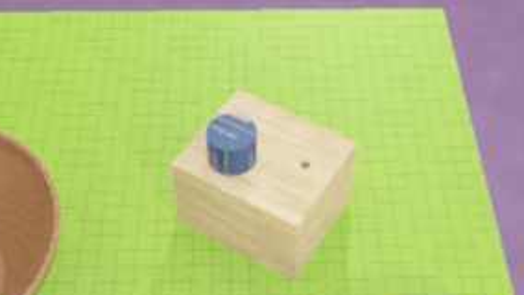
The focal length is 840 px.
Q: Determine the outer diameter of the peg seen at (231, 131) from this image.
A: 0.033 m
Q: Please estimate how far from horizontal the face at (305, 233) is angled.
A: 90 degrees
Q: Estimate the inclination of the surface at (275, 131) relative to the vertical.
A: 90 degrees
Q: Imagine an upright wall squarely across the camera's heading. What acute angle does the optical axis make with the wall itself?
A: 42 degrees
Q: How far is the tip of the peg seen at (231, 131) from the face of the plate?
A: 0.025 m
